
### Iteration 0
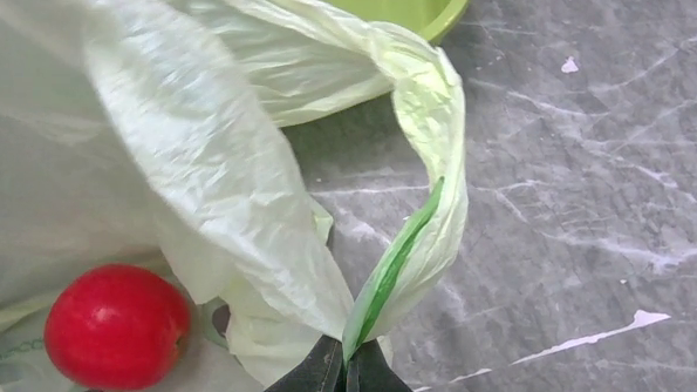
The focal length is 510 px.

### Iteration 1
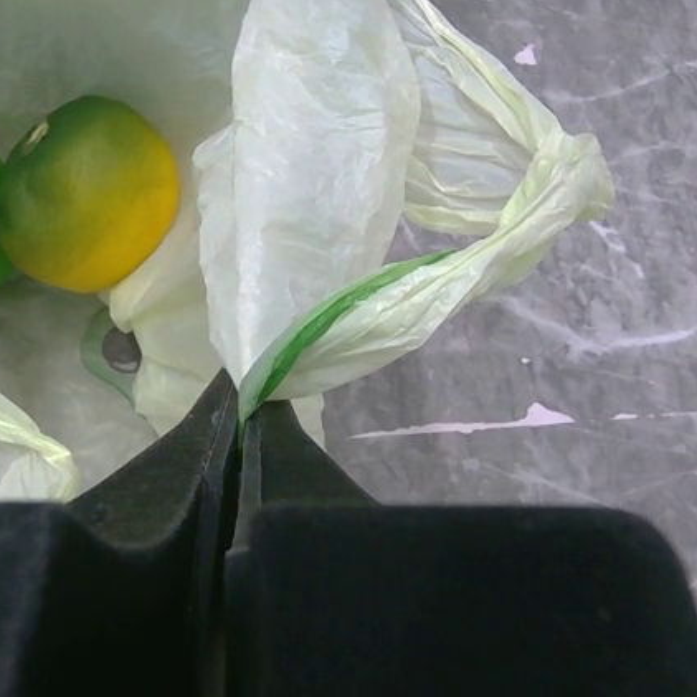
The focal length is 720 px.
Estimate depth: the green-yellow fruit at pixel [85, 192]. Approx. 25.3 cm
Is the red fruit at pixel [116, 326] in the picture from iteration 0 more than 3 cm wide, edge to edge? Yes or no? Yes
